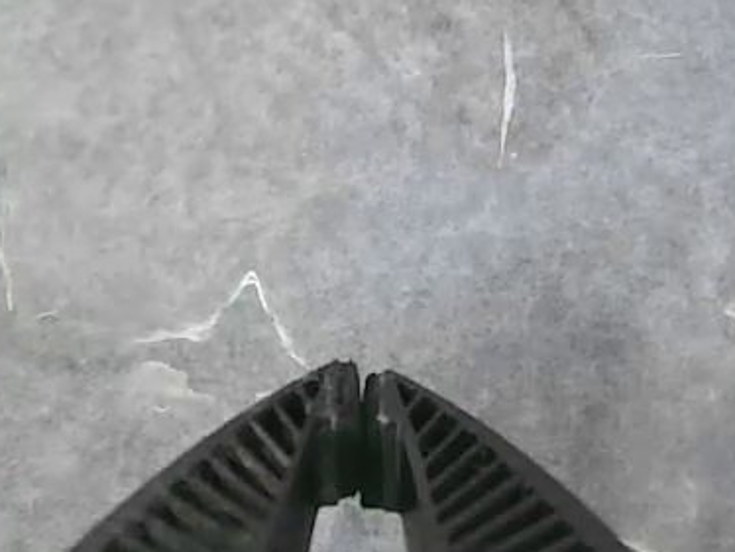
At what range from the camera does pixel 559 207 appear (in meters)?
0.168

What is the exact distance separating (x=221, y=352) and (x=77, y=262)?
36 mm

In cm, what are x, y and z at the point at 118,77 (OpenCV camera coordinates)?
(-5.3, -4.3, 19.3)

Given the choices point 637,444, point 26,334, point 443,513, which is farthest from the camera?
point 26,334

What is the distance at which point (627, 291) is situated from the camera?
16.1 centimetres

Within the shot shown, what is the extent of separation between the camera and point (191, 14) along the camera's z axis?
0.641ft

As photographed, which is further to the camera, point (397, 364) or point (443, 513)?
point (397, 364)

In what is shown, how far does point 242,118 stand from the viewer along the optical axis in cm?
18.5

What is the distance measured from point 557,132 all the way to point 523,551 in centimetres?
10.0

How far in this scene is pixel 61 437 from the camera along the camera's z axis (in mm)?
171

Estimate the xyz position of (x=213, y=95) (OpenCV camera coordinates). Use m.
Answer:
(-0.033, -0.038, 0.188)

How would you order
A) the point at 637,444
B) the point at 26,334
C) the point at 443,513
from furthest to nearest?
the point at 26,334, the point at 637,444, the point at 443,513

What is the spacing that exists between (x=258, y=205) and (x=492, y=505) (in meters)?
0.096

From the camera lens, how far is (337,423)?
0.386 ft

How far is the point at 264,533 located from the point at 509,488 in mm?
28

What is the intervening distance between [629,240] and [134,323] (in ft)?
0.314

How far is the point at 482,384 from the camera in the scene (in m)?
0.161

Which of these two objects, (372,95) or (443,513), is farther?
(372,95)

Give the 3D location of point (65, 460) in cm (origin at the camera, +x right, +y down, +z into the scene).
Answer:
(-5.6, 3.4, 17.0)

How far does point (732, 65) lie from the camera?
17.1 centimetres

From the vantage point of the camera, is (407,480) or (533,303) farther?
(533,303)

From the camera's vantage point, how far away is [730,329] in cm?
15.6
